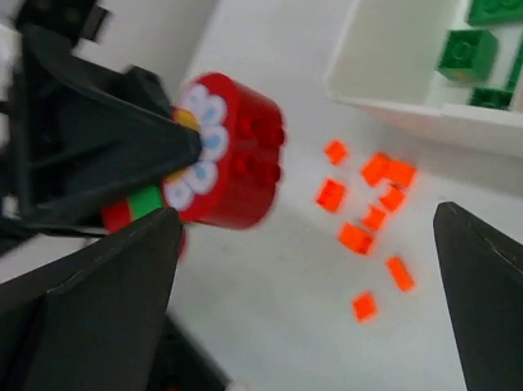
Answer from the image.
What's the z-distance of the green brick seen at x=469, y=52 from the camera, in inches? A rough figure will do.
approx. 13 in
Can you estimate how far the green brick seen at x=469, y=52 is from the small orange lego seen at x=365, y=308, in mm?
approx. 193 mm
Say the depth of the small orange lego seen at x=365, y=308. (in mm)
approx. 359 mm
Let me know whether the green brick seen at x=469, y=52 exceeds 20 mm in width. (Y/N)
Y
